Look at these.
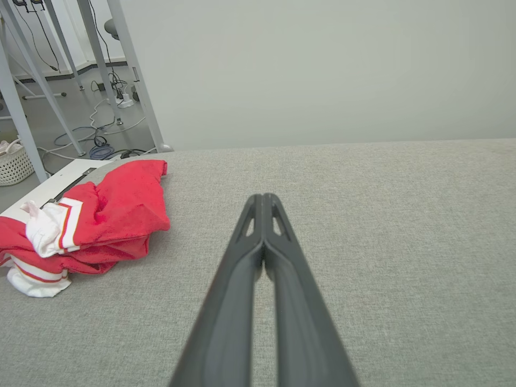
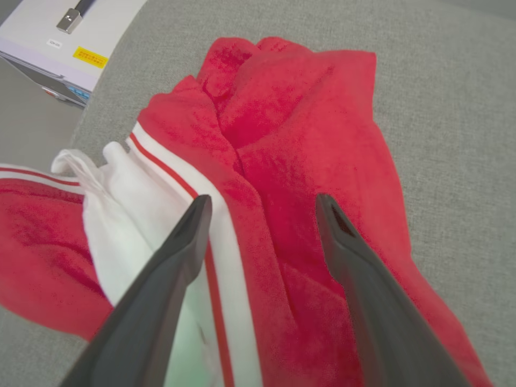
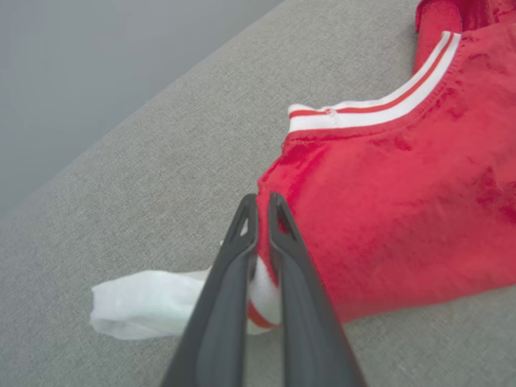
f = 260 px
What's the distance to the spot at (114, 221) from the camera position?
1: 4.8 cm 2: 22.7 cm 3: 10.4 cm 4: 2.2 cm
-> 2
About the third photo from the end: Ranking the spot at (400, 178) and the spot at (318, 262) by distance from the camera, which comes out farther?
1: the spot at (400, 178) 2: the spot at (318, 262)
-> 1
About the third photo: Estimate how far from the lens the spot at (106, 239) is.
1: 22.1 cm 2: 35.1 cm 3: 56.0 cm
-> 1
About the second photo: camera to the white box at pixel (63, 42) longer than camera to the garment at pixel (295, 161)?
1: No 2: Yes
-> 2
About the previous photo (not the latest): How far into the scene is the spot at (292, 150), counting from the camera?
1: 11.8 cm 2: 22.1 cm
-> 1
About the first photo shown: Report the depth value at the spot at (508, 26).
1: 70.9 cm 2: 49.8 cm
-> 2
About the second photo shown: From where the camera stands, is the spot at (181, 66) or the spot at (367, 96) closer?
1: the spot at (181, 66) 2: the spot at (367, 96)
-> 2
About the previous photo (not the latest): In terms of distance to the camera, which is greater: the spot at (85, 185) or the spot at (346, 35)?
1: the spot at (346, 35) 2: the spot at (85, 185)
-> 1
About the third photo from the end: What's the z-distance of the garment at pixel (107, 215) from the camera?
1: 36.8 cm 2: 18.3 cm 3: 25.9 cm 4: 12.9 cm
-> 3
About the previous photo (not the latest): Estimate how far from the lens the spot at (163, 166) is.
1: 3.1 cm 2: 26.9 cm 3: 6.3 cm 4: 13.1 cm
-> 4
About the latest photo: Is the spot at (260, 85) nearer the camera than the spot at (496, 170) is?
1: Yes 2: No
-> 2
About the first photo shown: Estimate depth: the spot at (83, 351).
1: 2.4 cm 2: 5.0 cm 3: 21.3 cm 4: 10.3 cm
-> 3
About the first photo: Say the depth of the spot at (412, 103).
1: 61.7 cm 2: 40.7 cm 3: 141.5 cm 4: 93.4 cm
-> 1
